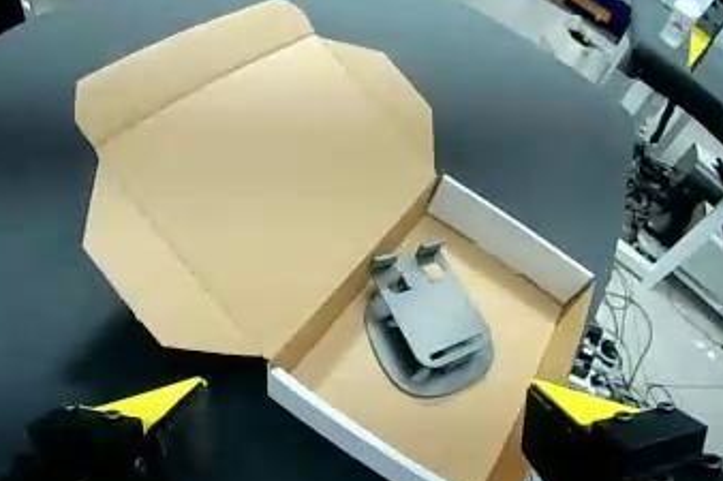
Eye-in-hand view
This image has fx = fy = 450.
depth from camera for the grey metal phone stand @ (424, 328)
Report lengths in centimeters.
Looks like 26.9cm.
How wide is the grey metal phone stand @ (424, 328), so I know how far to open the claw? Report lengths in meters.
About 0.070m.
